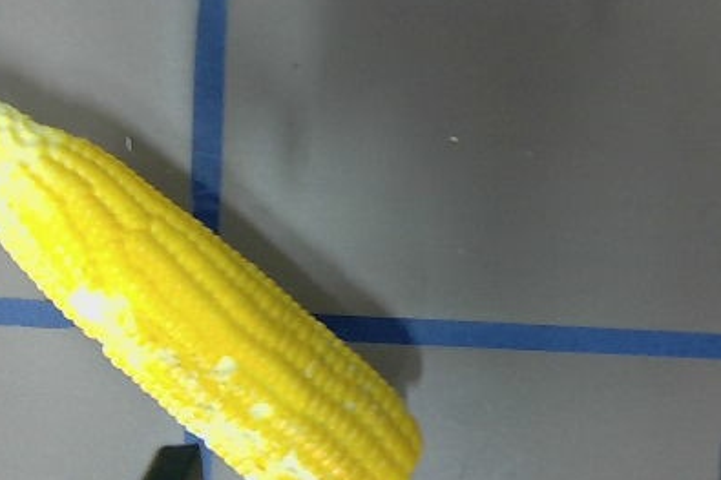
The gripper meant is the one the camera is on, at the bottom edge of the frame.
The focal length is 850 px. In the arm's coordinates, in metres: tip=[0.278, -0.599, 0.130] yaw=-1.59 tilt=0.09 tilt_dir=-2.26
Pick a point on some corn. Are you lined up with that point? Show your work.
Corn: at (176, 305)
Where the gripper would land: (399, 251)
Gap right in the image ≈ -0.069 m
Gap up in the image ≈ -0.001 m
Image right, in the arm's axes = (cos(yaw), sin(yaw)) = (cos(-1.59), sin(-1.59)) = (-0.019, -1.000)
Image up, in the arm's axes = (-sin(yaw), cos(yaw)) = (1.000, -0.019)
Move = gap right * image right + gap up * image up = -0.069 * (-0.019, -1.000) + (-0.001) * (1.000, -0.019) = (0.000, 0.069) m
Goal = tip + move = (0.278, -0.599) + (0.000, 0.069) = (0.278, -0.530) m
Distance to move = sqrt(0.000^2 + 0.069^2) = 0.069 m
Lined up (within 0.02 m)? 0.069 >= 0.02, so no
